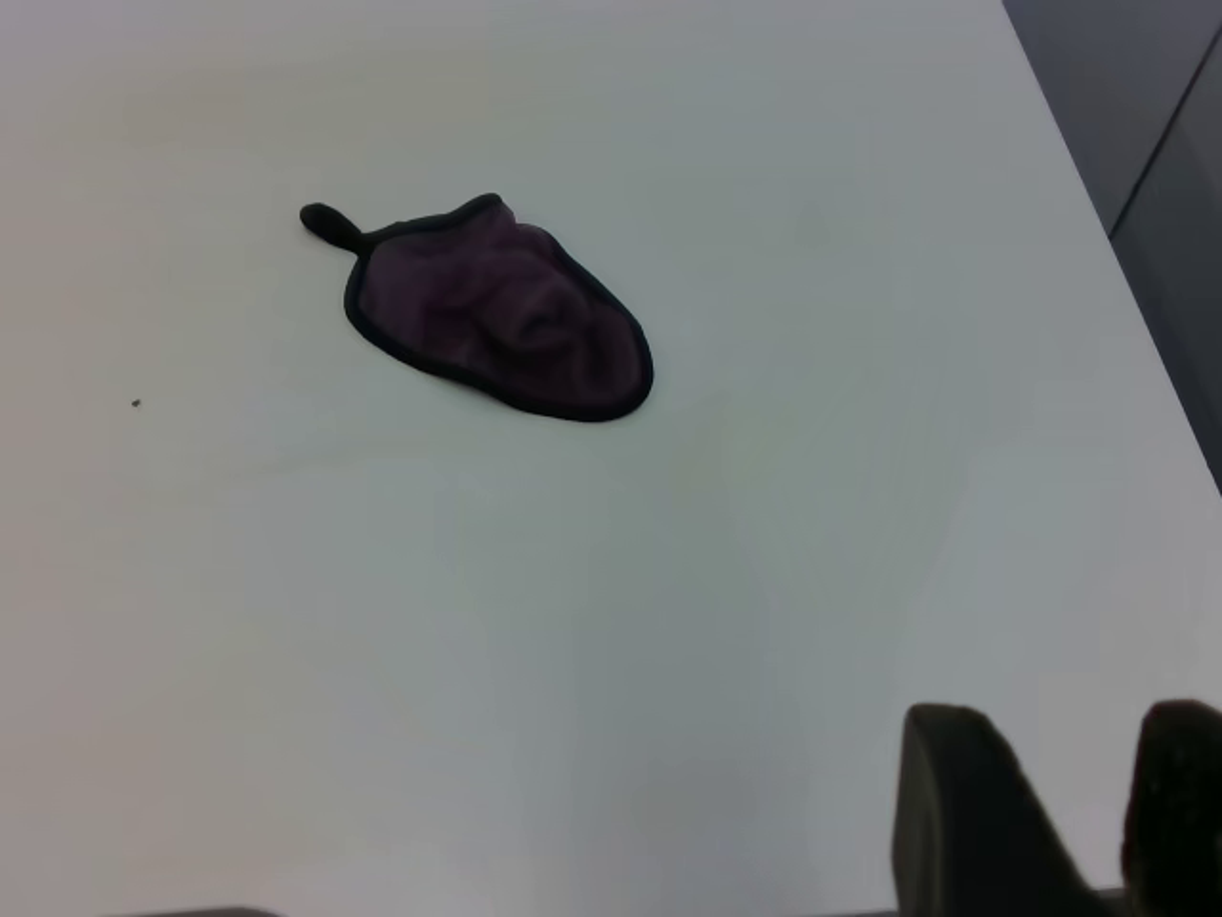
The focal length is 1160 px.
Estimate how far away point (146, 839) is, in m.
0.464
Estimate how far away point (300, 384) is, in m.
0.588
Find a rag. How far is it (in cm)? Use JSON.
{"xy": [497, 314], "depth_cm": 58.9}
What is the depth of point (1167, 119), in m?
0.804
